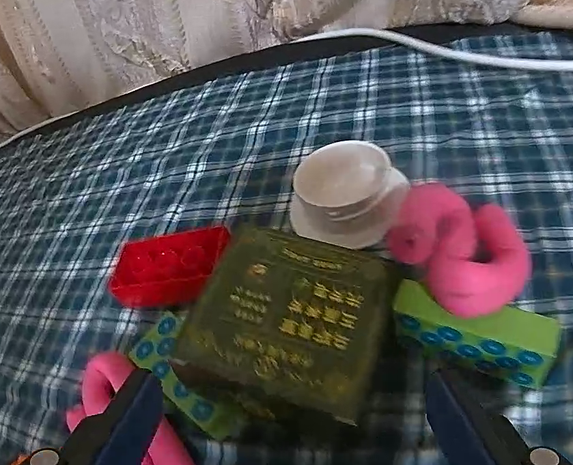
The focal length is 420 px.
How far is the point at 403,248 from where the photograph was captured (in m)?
0.137

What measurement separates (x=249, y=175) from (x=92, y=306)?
0.128m

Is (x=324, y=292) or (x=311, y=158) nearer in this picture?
(x=324, y=292)

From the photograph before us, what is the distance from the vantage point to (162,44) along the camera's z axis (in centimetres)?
40.8

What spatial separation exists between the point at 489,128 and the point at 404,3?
165 mm

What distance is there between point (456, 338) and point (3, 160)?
0.590 m

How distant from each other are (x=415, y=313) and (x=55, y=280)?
0.245m

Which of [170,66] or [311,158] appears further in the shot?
[170,66]

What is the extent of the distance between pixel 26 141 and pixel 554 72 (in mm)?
603

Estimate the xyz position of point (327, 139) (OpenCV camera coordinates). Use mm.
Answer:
(26, -60, 267)

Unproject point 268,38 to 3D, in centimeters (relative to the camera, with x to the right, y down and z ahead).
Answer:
(-1.9, -19.2, 38.6)

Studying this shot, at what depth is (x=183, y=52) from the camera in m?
0.415

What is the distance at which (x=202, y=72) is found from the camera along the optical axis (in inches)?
16.26

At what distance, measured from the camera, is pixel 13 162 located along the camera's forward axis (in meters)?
0.464

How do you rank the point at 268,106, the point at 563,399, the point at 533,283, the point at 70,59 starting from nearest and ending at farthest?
the point at 563,399 < the point at 533,283 < the point at 268,106 < the point at 70,59

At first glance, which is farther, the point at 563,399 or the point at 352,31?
the point at 352,31

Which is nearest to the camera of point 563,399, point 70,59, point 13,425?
point 563,399

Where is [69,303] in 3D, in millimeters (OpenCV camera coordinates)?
(-141, 44, 245)

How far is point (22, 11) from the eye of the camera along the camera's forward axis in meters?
0.358

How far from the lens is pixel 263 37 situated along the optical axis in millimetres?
385

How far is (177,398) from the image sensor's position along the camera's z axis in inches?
6.30

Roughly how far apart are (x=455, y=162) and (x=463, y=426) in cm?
17.2

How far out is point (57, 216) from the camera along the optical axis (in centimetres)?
32.4
